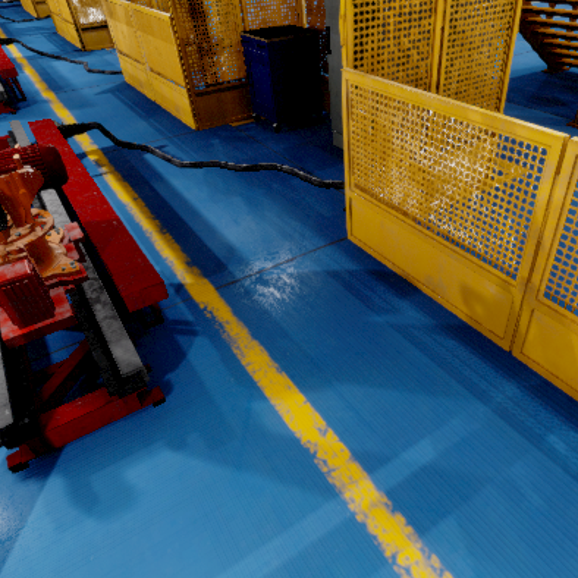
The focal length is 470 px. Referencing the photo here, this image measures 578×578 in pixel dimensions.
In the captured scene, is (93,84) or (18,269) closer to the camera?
(18,269)

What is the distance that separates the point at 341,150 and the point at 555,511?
17.1ft

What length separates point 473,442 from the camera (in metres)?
2.60

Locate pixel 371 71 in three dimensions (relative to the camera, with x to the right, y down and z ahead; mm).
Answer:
(737, -1860, 4081)

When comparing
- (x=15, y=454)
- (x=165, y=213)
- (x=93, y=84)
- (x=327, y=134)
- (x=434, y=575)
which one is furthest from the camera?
(x=93, y=84)

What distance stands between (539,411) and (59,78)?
11746 mm

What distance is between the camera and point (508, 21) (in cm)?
441

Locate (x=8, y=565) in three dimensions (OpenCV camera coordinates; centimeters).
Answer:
(-137, 137, 243)

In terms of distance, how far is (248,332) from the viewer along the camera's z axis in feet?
11.9

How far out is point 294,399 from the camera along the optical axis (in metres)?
3.04

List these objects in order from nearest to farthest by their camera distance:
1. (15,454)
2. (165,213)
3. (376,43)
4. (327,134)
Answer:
1. (15,454)
2. (376,43)
3. (165,213)
4. (327,134)

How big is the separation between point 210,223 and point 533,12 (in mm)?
6250

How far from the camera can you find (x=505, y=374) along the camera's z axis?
2.97m

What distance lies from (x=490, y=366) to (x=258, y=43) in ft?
18.0

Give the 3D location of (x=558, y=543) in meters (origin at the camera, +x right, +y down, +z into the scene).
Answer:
(1.32, 1.24, 2.09)

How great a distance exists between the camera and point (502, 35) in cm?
452

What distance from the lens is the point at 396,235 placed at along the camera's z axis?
3.87 m

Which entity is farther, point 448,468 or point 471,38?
point 471,38

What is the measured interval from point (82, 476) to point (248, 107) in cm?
634

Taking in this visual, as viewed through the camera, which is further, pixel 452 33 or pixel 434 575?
pixel 452 33

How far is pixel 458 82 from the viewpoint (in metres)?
4.42

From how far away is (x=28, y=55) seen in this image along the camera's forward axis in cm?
1350

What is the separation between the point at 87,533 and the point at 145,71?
8.18 m
